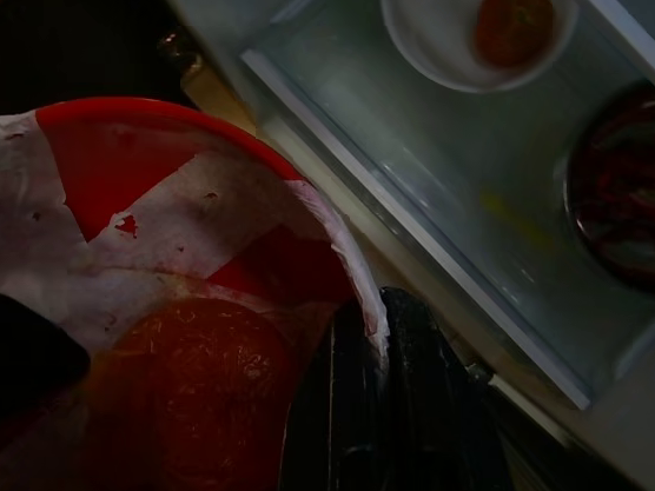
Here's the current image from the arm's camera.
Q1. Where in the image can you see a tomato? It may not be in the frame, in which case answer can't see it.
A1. (189,392)

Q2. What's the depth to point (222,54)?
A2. 0.390 m

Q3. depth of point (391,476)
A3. 0.067 m

